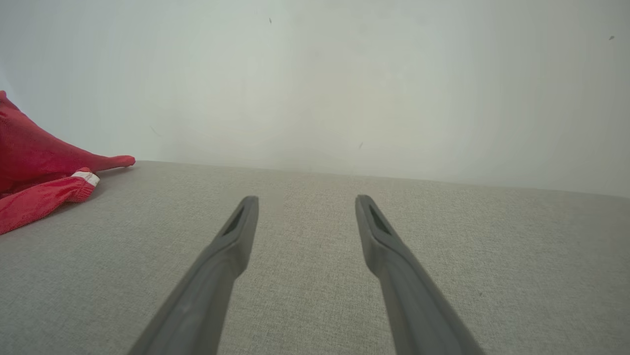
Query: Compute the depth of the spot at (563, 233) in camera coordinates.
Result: ~24.4cm
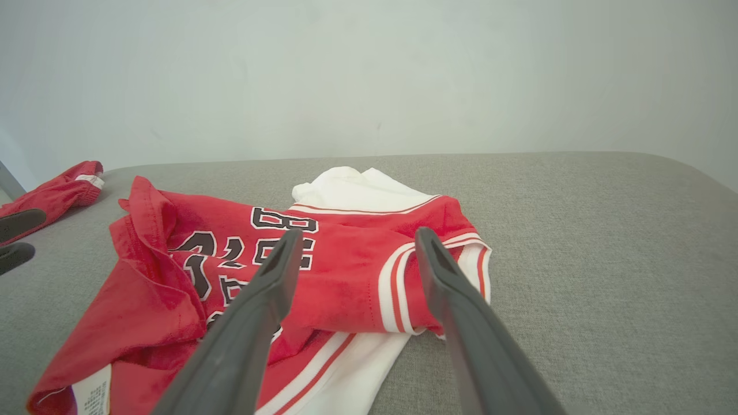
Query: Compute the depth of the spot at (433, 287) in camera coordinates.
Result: ~8.5cm
